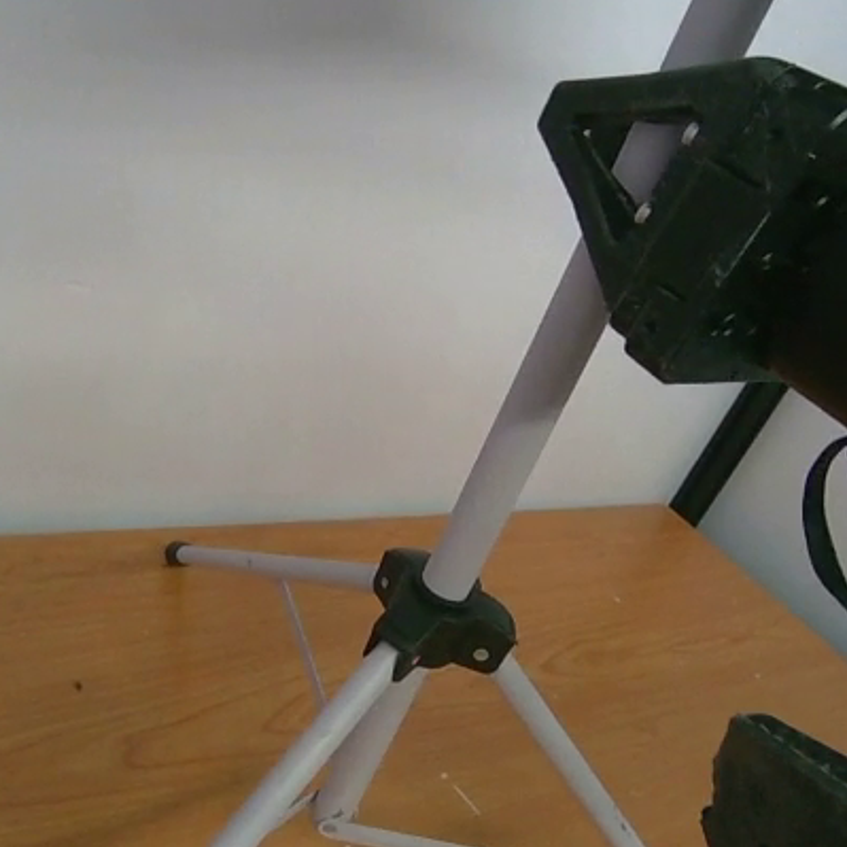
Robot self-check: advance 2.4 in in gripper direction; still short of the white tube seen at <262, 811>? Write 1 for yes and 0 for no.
1
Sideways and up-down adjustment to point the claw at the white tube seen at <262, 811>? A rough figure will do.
1 in left, 6 in down
